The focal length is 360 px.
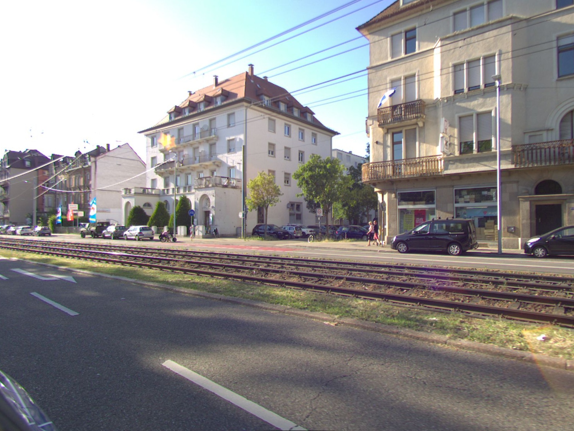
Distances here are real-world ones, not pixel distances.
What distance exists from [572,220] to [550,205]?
210cm

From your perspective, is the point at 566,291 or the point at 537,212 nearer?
the point at 566,291

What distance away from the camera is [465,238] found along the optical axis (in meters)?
17.4

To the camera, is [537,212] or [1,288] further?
[537,212]

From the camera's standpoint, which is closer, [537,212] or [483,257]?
[483,257]

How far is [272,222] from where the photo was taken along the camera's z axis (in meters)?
47.3

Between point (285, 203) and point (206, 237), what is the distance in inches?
548

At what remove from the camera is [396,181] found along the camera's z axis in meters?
24.5

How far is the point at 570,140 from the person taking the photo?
58.7 feet

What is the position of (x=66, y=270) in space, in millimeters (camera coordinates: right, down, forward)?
(-6912, 1692, 11491)

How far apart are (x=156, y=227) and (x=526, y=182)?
4018 cm

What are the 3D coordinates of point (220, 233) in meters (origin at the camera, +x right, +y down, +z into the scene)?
(-7.59, 2.05, 41.30)

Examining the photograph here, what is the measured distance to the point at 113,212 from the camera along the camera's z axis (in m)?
75.1

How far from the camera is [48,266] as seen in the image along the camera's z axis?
41.1 ft

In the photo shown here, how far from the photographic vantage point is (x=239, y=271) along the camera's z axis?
37.9 feet

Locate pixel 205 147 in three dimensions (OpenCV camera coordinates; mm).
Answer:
(-10915, -8858, 48502)

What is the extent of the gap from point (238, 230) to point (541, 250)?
32.2 meters

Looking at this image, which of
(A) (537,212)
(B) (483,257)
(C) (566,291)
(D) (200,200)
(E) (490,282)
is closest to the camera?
(C) (566,291)

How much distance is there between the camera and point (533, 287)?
25.6 feet

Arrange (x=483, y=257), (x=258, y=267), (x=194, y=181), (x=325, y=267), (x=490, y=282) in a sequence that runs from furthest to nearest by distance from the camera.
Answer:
(x=194, y=181), (x=483, y=257), (x=258, y=267), (x=325, y=267), (x=490, y=282)

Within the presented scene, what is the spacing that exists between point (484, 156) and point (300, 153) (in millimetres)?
34029

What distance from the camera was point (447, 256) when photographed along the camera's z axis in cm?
1674

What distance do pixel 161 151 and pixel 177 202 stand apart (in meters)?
15.0
